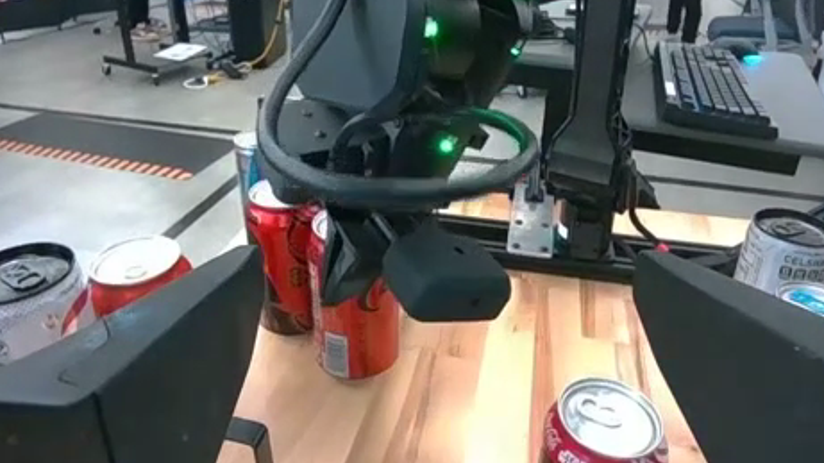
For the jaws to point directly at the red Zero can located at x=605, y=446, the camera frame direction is down.
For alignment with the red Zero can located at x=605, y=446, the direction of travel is right.
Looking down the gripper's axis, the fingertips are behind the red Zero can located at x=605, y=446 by 0.13 m.
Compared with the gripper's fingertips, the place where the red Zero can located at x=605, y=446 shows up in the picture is lower.
